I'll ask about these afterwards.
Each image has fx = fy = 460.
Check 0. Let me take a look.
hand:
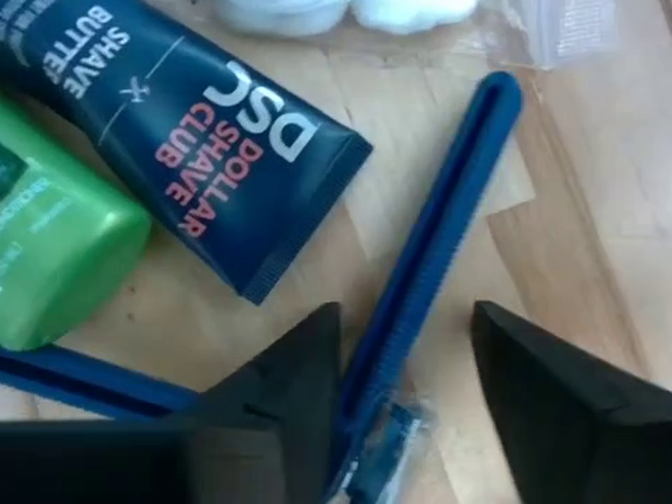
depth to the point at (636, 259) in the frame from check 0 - 10 centimetres
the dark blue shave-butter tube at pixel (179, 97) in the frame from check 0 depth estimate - 9 centimetres
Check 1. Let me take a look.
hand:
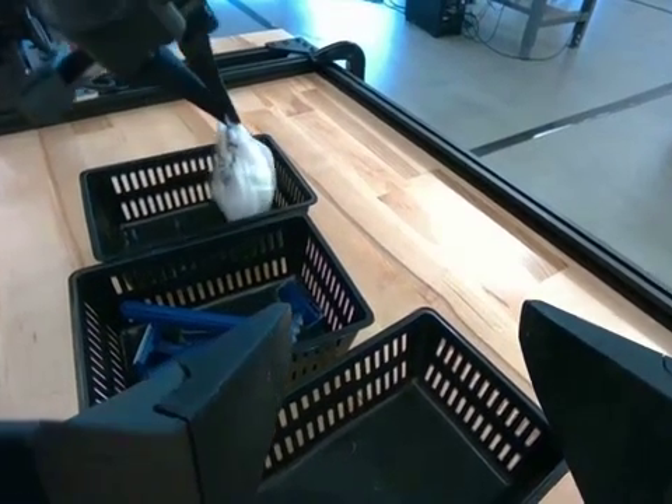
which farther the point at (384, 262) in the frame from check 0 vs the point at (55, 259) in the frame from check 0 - The point at (384, 262) in the frame from check 0
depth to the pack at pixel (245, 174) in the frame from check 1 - 35 centimetres
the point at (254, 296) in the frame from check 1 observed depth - 34 centimetres
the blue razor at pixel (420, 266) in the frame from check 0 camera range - 10 centimetres
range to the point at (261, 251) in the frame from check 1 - 34 centimetres
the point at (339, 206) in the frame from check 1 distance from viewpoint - 43 centimetres
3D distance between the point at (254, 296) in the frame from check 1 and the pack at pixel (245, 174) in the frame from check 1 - 9 centimetres
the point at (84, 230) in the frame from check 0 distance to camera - 9 centimetres
